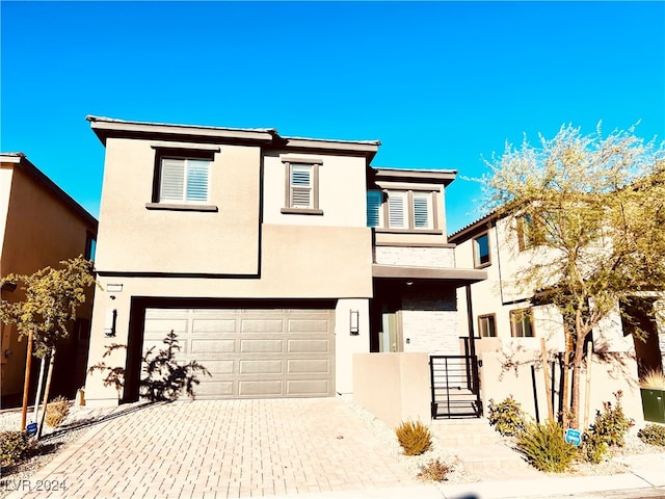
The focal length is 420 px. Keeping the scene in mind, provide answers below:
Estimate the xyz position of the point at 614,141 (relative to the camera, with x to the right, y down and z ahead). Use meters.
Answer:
(5.40, -2.06, 8.05)

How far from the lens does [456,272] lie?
12.4m

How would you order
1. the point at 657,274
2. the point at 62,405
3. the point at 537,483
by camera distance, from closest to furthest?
the point at 537,483
the point at 657,274
the point at 62,405

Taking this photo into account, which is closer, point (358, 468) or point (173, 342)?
point (358, 468)

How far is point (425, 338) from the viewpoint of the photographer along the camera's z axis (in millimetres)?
12820

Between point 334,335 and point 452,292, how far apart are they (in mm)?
4100

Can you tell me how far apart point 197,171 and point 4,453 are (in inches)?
308

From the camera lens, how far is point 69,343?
50.4ft

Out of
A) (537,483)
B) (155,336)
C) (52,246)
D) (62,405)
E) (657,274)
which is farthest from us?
(52,246)

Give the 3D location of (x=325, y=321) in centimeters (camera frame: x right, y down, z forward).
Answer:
(-20, 209, 1216)

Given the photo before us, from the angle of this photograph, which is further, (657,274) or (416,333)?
(416,333)

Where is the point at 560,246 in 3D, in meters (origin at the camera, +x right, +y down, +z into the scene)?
(4.51, -0.05, 8.33)

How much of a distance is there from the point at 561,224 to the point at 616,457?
433cm

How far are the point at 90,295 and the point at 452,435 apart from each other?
14867 millimetres

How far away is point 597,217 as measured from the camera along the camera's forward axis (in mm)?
7809

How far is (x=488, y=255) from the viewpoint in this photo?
63.4ft

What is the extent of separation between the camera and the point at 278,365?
11609 mm

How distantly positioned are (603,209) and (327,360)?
7.62 metres

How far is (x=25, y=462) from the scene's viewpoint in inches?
259

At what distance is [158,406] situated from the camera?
10.4 m

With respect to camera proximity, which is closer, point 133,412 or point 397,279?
point 133,412

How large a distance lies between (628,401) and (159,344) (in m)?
11.2

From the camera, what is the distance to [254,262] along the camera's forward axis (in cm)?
1149
